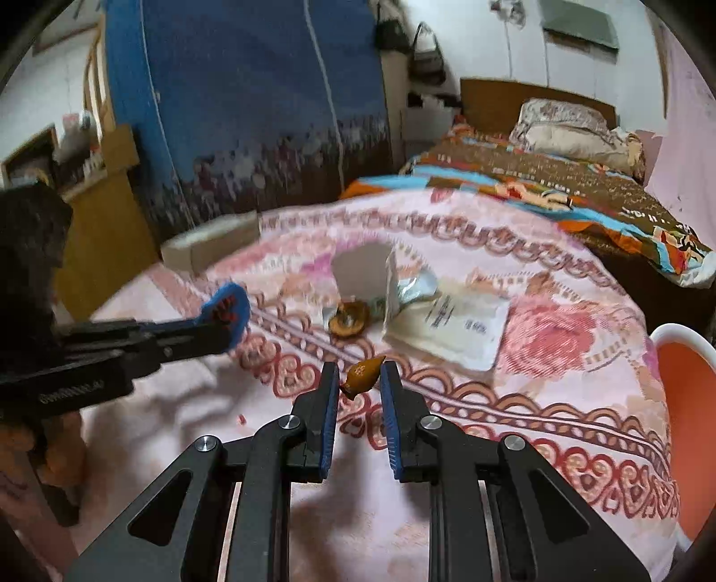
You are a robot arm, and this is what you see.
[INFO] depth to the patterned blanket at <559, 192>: 696 mm.
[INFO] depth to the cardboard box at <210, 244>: 299 mm.
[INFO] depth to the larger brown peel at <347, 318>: 172 mm.
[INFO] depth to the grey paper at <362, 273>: 154 mm.
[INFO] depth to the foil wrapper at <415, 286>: 173 mm.
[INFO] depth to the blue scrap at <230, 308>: 144 mm.
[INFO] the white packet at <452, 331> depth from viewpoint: 153 mm.
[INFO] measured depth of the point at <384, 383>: 106 mm.
